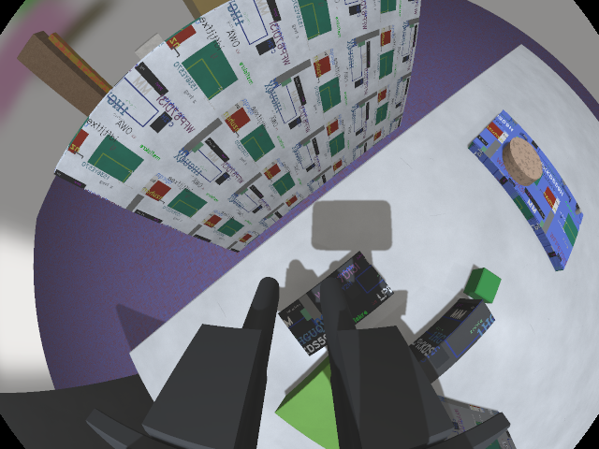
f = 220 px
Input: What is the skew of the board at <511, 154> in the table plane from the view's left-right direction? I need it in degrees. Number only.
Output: 55
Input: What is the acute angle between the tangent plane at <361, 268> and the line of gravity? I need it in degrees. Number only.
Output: 90
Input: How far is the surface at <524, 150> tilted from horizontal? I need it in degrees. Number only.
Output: 0
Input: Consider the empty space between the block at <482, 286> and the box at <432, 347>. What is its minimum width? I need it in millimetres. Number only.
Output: 6
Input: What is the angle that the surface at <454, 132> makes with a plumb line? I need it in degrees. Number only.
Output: 90
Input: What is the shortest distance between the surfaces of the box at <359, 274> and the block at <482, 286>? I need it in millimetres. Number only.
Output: 75
